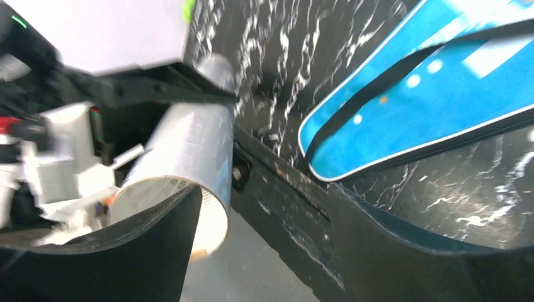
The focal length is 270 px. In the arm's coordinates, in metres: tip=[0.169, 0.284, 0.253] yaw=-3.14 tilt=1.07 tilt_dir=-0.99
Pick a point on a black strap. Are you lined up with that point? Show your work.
Black strap: at (519, 28)
Where the gripper would land if lowered vertically: (409, 165)
Offset right in the image ~ 0.092 m
Offset up in the image ~ 0.129 m
Image right, in the arm's axes = (cos(yaw), sin(yaw)) = (cos(-3.14), sin(-3.14)) = (-1.000, -0.002)
Image up, in the arm's axes = (-sin(yaw), cos(yaw)) = (0.002, -1.000)
Move = offset right * image right + offset up * image up = 0.092 * (-1.000, -0.002) + 0.129 * (0.002, -1.000) = (-0.092, -0.129) m
Goal = tip + move = (0.169, 0.284) + (-0.092, -0.129) = (0.077, 0.155) m
Length of the move = sqrt((-0.092)**2 + (-0.129)**2) = 0.158 m
Lined up (within 0.02 m)? 0.158 >= 0.02, so no
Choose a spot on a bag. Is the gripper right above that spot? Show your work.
Bag: at (412, 107)
Where the gripper would land if lowered vertically: (409, 165)
Offset right in the image ~ 0.005 m
Offset up in the image ~ 0.067 m
Image right, in the arm's axes = (cos(yaw), sin(yaw)) = (cos(-3.14), sin(-3.14)) = (-1.000, -0.002)
Image up, in the arm's axes = (-sin(yaw), cos(yaw)) = (0.002, -1.000)
Move = offset right * image right + offset up * image up = 0.005 * (-1.000, -0.002) + 0.067 * (0.002, -1.000) = (-0.005, -0.067) m
Goal = tip + move = (0.169, 0.284) + (-0.005, -0.067) = (0.164, 0.217) m
Length of the move = sqrt((-0.005)**2 + (-0.067)**2) = 0.067 m
Lined up (within 0.02 m)? 0.067 >= 0.02, so no
